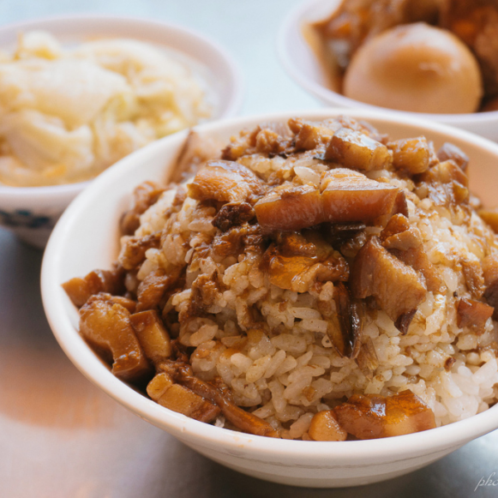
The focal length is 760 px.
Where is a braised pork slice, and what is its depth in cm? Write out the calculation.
Location: (218, 399)
Opposite edges: (161, 362), (279, 436)
Apparent size = sqrt((279 - 161)**2 + (436 - 362)**2) = 139 px
Real size ~ 2.9 cm
Depth = focal length * real size / apparent size = 760 * 2.9 / 139 = 15.9 cm
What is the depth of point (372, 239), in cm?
15.6
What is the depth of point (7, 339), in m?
0.222
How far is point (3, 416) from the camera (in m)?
0.201
